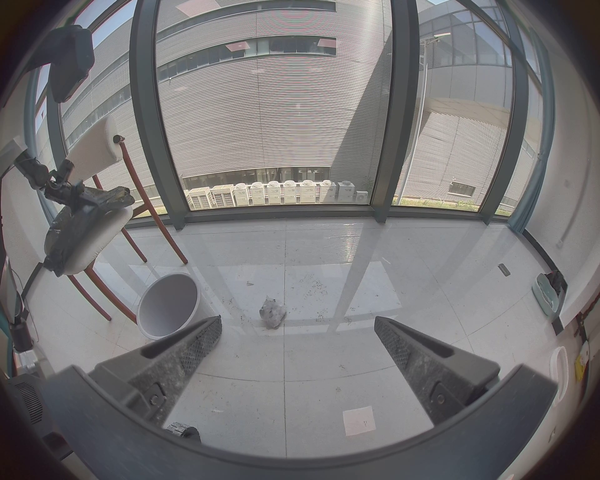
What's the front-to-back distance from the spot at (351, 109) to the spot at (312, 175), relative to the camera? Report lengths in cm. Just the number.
24.5
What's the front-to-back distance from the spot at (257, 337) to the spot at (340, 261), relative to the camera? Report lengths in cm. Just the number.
24.2
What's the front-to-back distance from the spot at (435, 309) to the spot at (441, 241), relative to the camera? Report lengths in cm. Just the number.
29.7
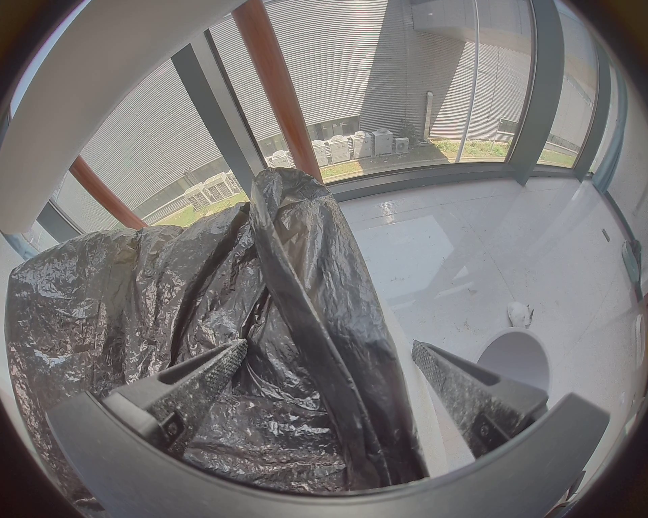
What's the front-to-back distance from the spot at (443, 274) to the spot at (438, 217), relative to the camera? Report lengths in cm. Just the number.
11.5
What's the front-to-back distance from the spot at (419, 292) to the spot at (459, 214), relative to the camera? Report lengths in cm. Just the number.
11.4
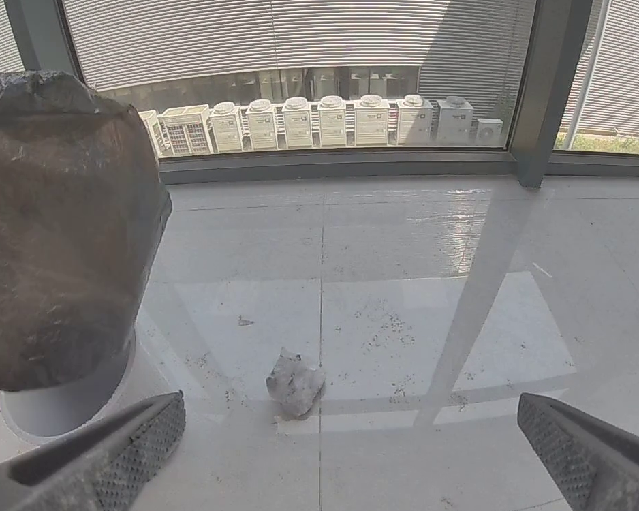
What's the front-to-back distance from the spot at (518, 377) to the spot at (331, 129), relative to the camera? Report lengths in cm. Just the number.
43.4
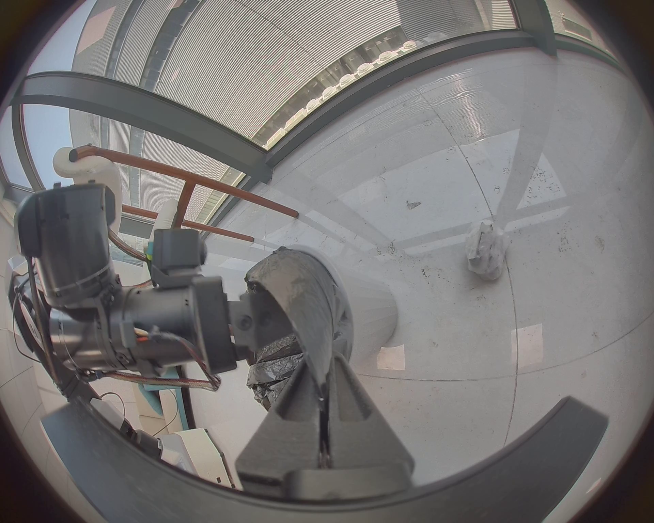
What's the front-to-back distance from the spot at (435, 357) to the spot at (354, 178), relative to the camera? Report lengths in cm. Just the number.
18.1
